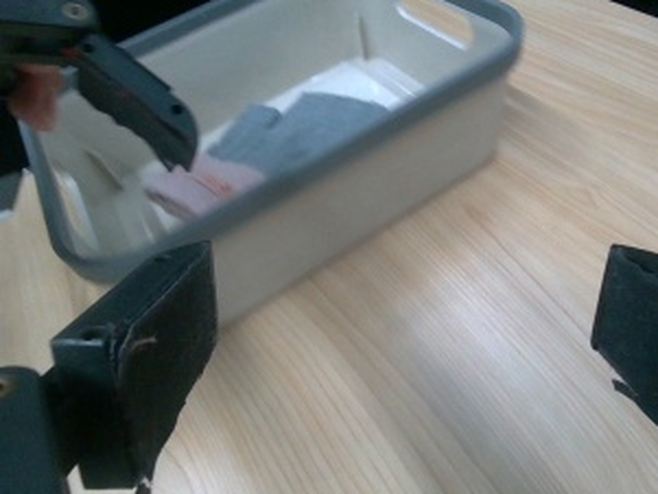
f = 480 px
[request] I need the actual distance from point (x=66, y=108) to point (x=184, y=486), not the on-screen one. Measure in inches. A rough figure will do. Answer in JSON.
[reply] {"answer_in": 10}
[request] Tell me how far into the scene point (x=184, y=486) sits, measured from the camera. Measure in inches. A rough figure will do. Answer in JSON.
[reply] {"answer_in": 9}
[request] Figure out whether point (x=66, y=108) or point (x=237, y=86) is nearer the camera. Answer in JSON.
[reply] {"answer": "point (x=66, y=108)"}
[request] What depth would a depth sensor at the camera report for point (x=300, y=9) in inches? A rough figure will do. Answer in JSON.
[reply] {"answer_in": 14}
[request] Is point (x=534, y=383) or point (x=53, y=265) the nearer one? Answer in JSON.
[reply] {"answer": "point (x=534, y=383)"}
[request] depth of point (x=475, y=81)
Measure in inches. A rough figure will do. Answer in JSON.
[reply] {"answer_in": 9}
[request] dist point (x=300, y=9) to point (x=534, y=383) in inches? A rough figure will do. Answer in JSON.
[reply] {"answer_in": 12}
